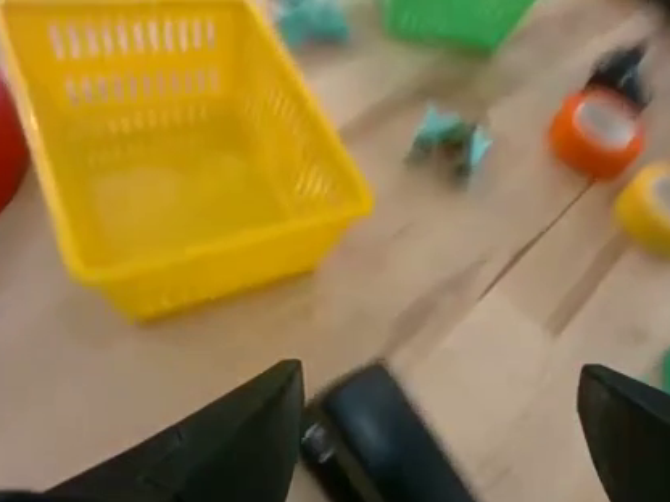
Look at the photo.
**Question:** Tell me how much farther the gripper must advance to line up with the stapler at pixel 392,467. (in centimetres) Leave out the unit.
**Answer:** 4.0

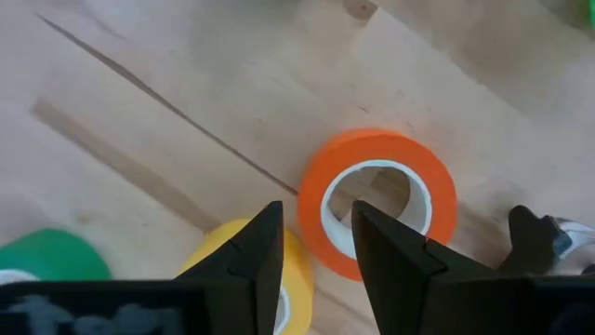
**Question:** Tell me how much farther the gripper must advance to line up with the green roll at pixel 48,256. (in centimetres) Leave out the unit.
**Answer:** 2.8

